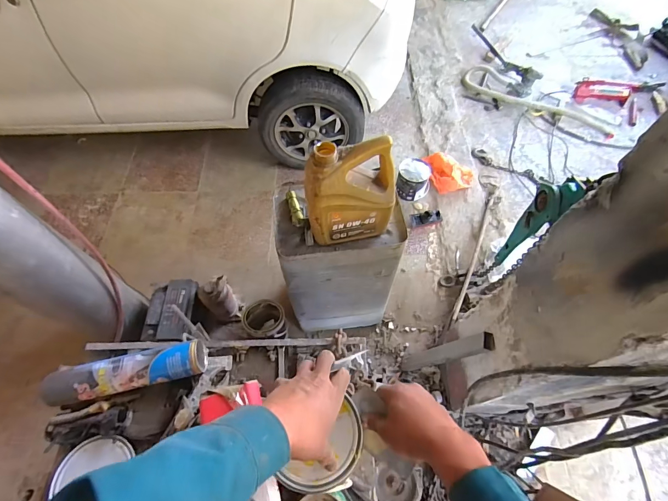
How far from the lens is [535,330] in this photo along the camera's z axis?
73.9cm

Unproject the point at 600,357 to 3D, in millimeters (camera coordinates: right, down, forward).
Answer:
(424, 171, 565)

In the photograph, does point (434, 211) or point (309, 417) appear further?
point (434, 211)

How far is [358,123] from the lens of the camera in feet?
5.447

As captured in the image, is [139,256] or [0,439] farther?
[139,256]

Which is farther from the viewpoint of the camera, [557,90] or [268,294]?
[557,90]

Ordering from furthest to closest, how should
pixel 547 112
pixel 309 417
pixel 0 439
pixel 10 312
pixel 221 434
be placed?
pixel 547 112
pixel 10 312
pixel 0 439
pixel 309 417
pixel 221 434

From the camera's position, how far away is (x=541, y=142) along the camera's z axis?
201.2cm

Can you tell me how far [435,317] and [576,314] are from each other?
34.74 inches

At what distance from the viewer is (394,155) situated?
6.356 ft

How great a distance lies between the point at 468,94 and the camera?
2.232 m

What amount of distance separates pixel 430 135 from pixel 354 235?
1.374 meters

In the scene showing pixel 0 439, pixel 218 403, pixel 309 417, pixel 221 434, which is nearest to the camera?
pixel 221 434

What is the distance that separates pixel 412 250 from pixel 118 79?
58.31 inches

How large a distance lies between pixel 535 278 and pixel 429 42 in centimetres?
230.6

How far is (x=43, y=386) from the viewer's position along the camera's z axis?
633mm

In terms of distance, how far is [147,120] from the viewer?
5.517 ft

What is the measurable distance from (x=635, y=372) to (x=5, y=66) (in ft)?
6.574

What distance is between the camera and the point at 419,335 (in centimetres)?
145.0

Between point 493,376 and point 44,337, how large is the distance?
167.9 centimetres

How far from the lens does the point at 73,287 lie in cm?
105.4

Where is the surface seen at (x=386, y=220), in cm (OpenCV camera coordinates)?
(13.5, -7.8, 91.3)

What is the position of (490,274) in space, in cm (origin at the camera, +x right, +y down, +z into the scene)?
(66.9, 10.4, 151.3)
